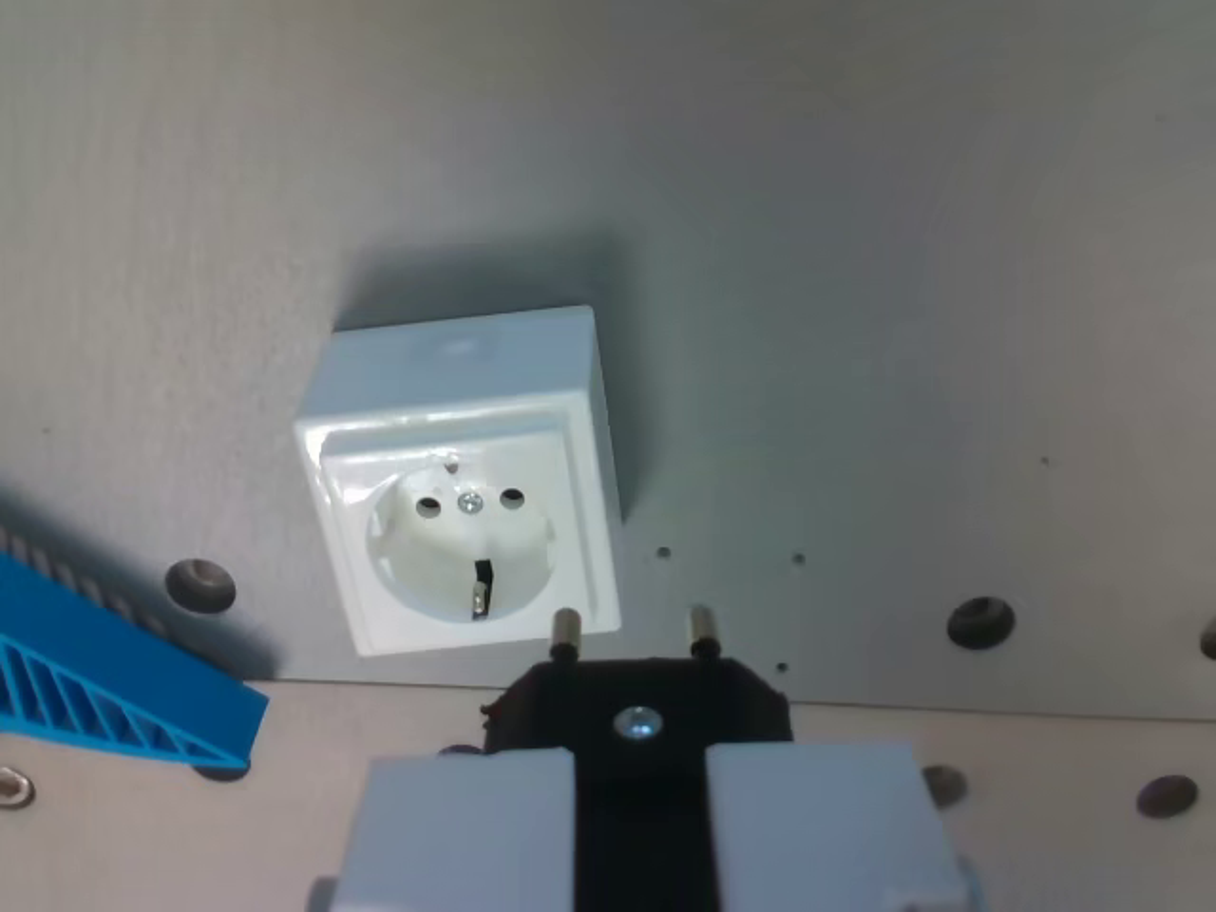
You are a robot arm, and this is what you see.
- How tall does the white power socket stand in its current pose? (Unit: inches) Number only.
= 2.0
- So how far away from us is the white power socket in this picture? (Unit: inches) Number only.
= 10.0
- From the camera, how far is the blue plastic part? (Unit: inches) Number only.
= 11.2
